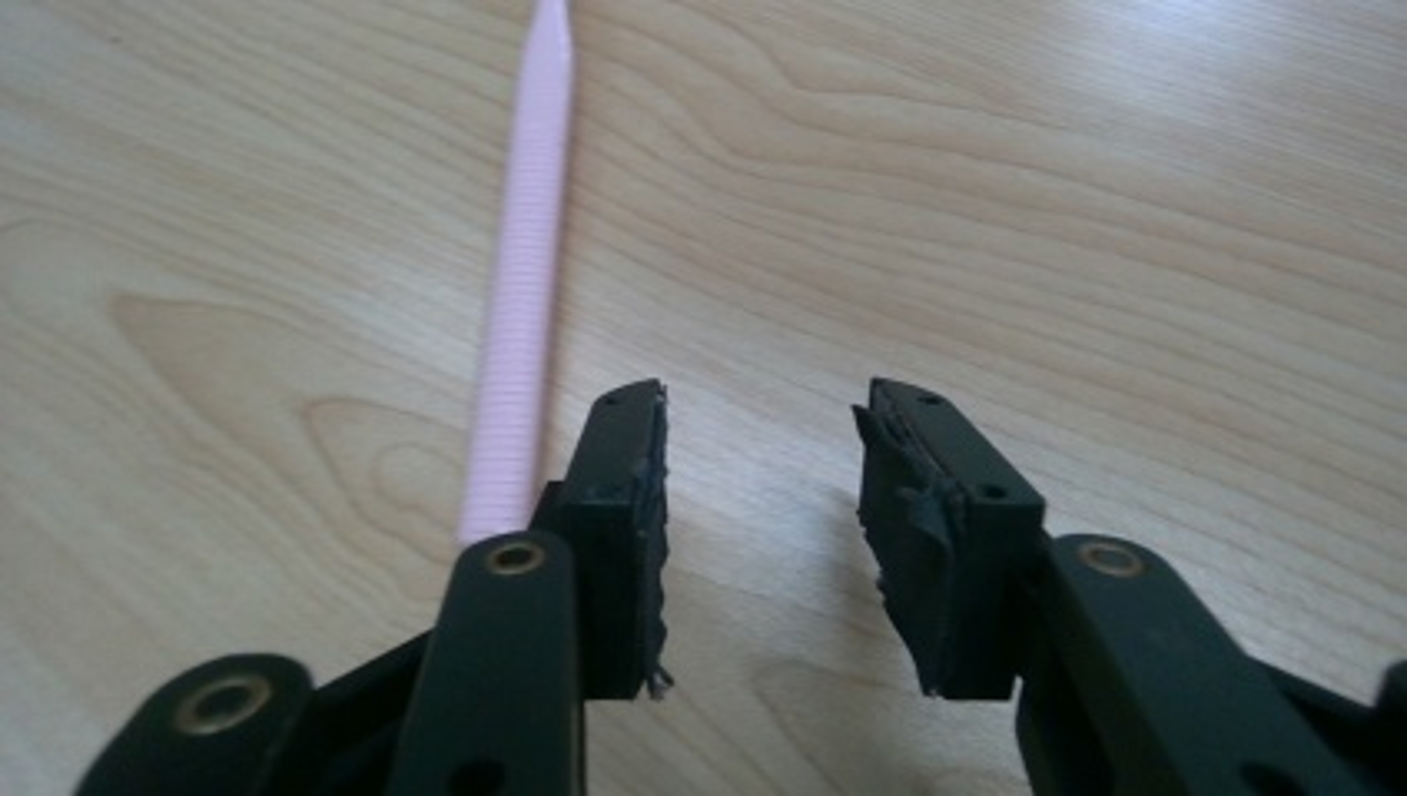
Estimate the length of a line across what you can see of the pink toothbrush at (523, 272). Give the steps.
Real span ≈ 1.2 cm
Edge pixels: (495, 269), (555, 277)
Span in the image = √((555 − 495)² + (277 − 269)²) = 61 px
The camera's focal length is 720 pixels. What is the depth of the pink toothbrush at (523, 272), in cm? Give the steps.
Distance from the camera = focal length × real span / span in the image = 720 × 1.2 / 61 = 14.2 cm
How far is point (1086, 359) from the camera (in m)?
0.135
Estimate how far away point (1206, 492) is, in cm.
12.3
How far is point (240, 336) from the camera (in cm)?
15.0
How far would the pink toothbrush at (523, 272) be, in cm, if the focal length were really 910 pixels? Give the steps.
Distance from the camera = focal length × real span / span in the image = 910 × 1.2 / 61 = 17.9 cm
